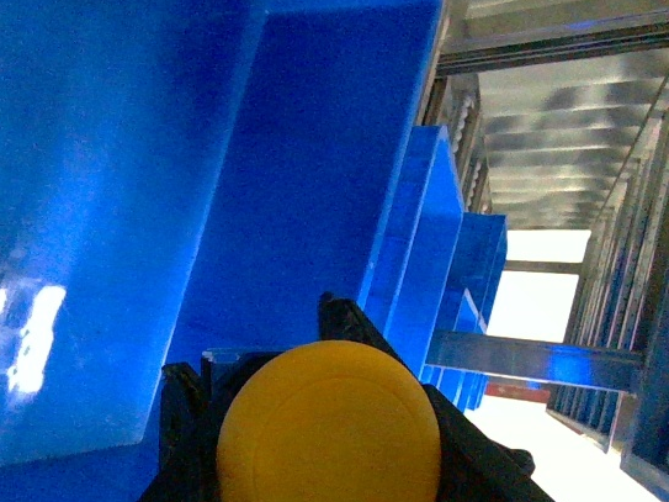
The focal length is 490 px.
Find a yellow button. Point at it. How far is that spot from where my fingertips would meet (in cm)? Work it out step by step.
Where the fingertips would meet: pixel (317, 402), depth: about 10.2 cm
Yellow button: pixel (328, 448), depth: about 7.7 cm
Ahead = object depth - fingertip depth = 7.7 - 10.2 = -2.5 cm
Right of the fingertips: about 0.0 cm
Down from the fingertips: about 0.2 cm
Total distance = sqrt(ahead^2 + right^2 + down^2) = sqrt((-2.5)^2 + 0.0^2 + 0.2^2) = 2.5 cm
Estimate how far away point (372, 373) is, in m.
0.079
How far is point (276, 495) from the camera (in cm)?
7.4
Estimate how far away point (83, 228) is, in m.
0.359
